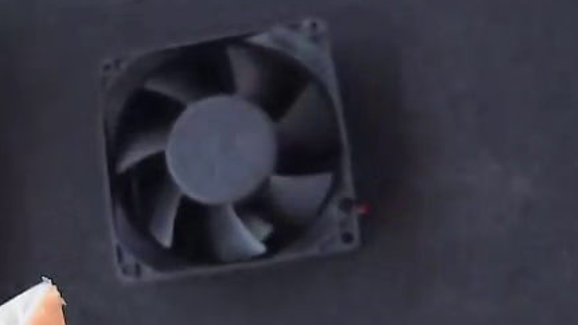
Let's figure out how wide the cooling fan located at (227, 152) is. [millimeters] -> 92 mm
